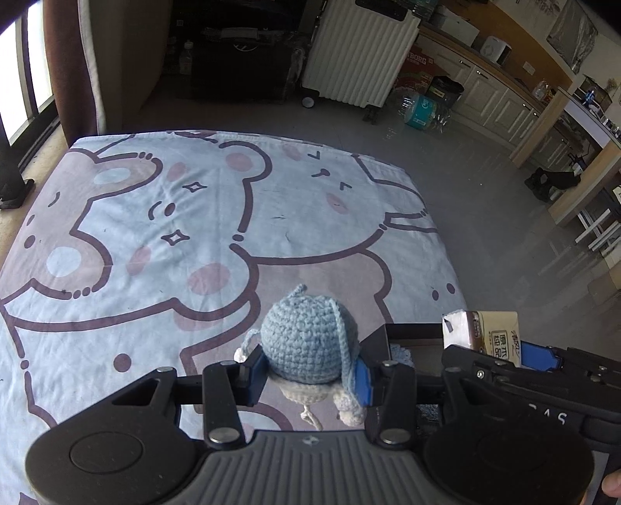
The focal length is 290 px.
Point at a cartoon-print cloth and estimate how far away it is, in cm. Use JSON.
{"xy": [155, 233], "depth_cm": 33.4}
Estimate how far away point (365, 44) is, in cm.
77.0
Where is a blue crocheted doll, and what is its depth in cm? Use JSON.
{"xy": [307, 338], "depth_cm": 12.0}
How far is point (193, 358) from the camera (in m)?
0.273
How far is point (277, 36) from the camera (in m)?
0.747
